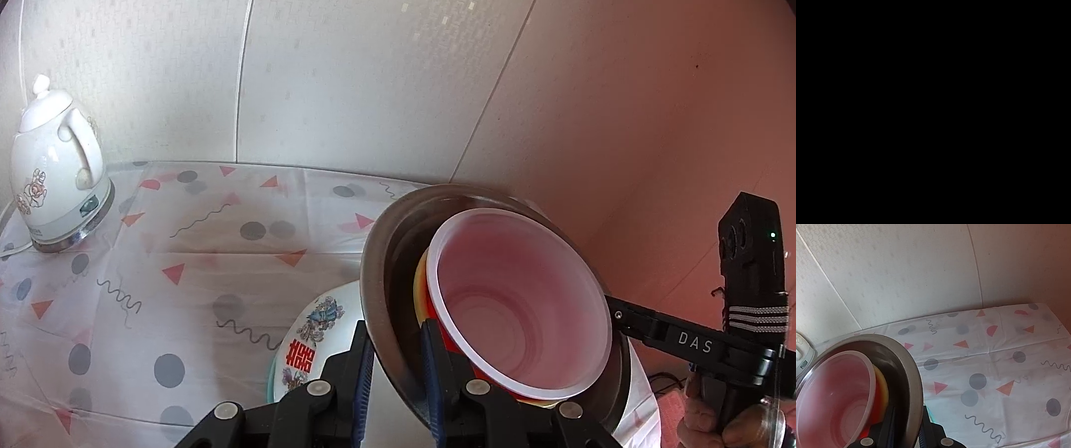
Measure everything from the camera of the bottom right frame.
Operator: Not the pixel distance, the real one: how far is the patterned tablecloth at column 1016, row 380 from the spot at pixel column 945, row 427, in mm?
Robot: Around 147 mm
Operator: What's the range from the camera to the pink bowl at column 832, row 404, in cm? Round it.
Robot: Around 15 cm
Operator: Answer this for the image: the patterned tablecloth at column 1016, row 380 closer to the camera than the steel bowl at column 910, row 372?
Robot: No
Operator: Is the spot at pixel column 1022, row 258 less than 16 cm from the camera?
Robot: No
